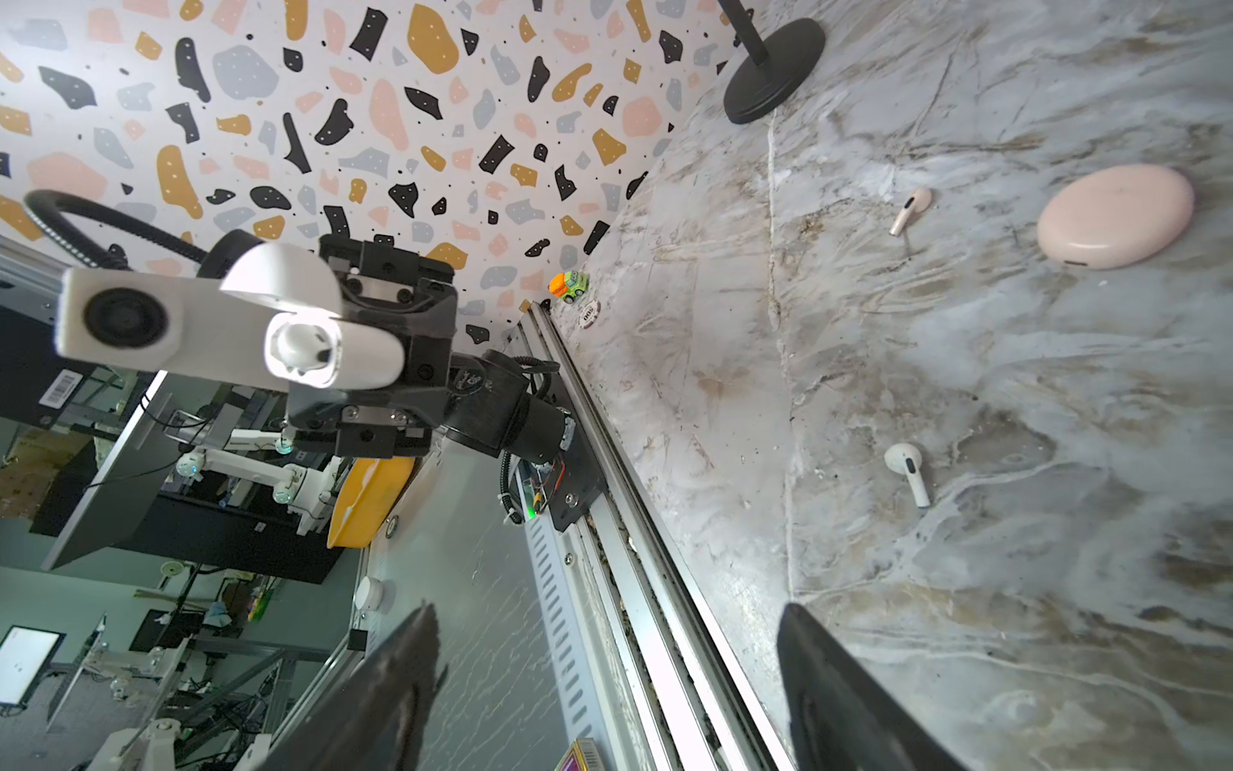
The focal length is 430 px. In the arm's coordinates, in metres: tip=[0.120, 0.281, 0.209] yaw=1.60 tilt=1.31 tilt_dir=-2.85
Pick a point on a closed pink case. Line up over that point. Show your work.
Closed pink case: pixel (1115, 216)
Spot straight below the gripper: (900, 711)
Error right in the picture ≈ 0.173 m
Error up in the picture ≈ 0.161 m
Picture right, in the arm's axes = (cos(yaw), sin(yaw)) = (cos(1.60), sin(1.60)) = (-0.029, 1.000)
Picture up, in the arm's axes = (-sin(yaw), cos(yaw)) = (-1.000, -0.029)
Move = error right · picture right + error up · picture up = 0.173 · (-0.029, 1.000) + 0.161 · (-1.000, -0.029) = (-0.166, 0.168) m
New position = tip + move = (0.120, 0.281) + (-0.166, 0.168) = (-0.046, 0.449) m
Length of the move = √((-0.166)² + 0.168²) = 0.236 m
Lined up already (within 0.02 m)? 0.236 ≥ 0.02, so no
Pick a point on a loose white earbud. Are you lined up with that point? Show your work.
Loose white earbud: pixel (907, 470)
Spot straight below the gripper: (900, 711)
Error right in the picture ≈ 0.048 m
Error up in the picture ≈ 0.092 m
Picture right, in the arm's axes = (cos(yaw), sin(yaw)) = (cos(1.60), sin(1.60)) = (-0.029, 1.000)
Picture up, in the arm's axes = (-sin(yaw), cos(yaw)) = (-1.000, -0.029)
Move = error right · picture right + error up · picture up = 0.048 · (-0.029, 1.000) + 0.092 · (-1.000, -0.029) = (-0.093, 0.045) m
New position = tip + move = (0.120, 0.281) + (-0.093, 0.045) = (0.027, 0.326) m
Length of the move = √((-0.093)² + 0.045²) = 0.103 m
Lined up (within 0.02 m)? 0.103 ≥ 0.02, so no
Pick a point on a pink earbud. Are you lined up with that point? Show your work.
Pink earbud: pixel (910, 207)
Spot straight below the gripper: (900, 711)
Error right in the picture ≈ 0.120 m
Error up in the picture ≈ 0.246 m
Picture right, in the arm's axes = (cos(yaw), sin(yaw)) = (cos(1.60), sin(1.60)) = (-0.029, 1.000)
Picture up, in the arm's axes = (-sin(yaw), cos(yaw)) = (-1.000, -0.029)
Move = error right · picture right + error up · picture up = 0.120 · (-0.029, 1.000) + 0.246 · (-1.000, -0.029) = (-0.249, 0.113) m
New position = tip + move = (0.120, 0.281) + (-0.249, 0.113) = (-0.129, 0.394) m
Length of the move = √((-0.249)² + 0.113²) = 0.273 m
Lined up (within 0.02 m)? 0.273 ≥ 0.02, so no
